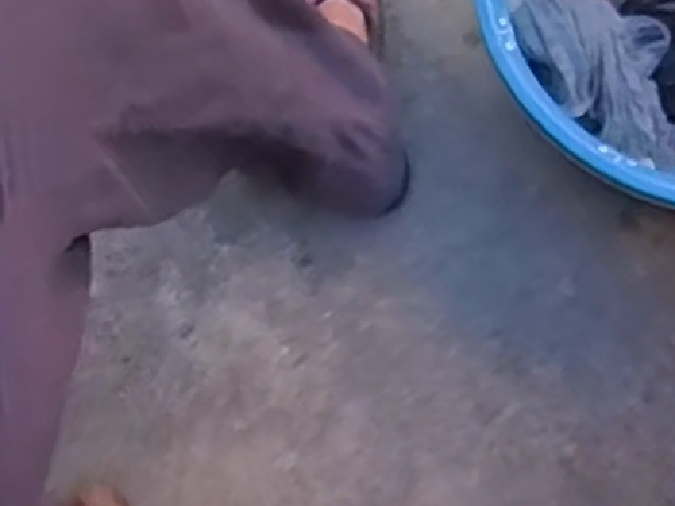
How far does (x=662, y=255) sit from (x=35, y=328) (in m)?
0.522

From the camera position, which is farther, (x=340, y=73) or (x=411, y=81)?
(x=411, y=81)

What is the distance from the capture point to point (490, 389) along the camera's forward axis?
2.645 feet

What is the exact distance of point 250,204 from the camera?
2.863 feet

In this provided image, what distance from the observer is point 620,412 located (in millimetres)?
776

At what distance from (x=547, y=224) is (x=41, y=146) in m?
0.471

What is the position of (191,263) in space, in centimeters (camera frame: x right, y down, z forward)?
(-12.0, 0.8, 86.4)

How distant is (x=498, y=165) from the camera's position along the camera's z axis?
0.860 m

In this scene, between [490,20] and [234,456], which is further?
[234,456]

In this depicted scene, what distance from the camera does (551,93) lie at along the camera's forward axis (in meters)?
0.757

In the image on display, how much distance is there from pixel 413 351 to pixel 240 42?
29.9 cm

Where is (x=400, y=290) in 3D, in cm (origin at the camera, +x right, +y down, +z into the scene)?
(5.2, 3.1, 82.7)

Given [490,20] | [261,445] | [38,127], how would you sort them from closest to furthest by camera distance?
[38,127] → [490,20] → [261,445]

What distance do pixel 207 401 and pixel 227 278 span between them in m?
0.102

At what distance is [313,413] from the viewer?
2.660 ft

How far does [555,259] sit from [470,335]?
0.327 feet

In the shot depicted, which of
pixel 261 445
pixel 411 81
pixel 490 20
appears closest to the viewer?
pixel 490 20

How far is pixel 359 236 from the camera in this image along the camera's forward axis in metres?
0.850

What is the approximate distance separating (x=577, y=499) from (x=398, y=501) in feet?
0.446

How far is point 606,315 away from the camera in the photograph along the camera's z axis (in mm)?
821

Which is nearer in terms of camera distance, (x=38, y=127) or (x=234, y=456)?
(x=38, y=127)

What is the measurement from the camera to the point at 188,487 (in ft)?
2.657

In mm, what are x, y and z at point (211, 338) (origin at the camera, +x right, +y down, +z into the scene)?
(-100, 68, 841)
